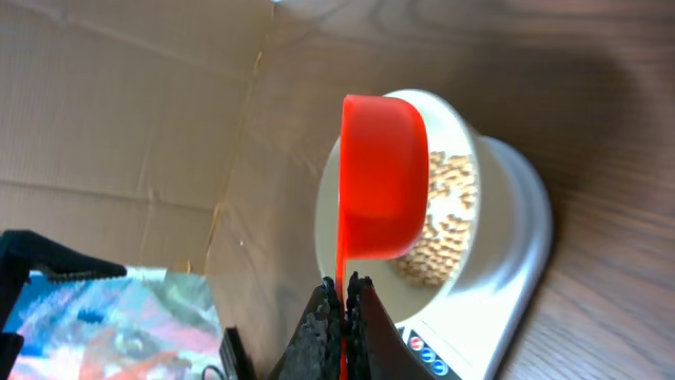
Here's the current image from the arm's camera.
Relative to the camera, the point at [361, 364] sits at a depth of 6.1 cm.
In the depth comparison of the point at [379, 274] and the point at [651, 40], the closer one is the point at [651, 40].
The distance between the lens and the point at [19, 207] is 79.9 cm.
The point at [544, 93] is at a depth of 26.1 cm.
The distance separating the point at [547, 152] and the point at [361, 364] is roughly 25.1 cm.
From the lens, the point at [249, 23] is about 89.2 cm away.
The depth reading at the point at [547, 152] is 25.2 cm.
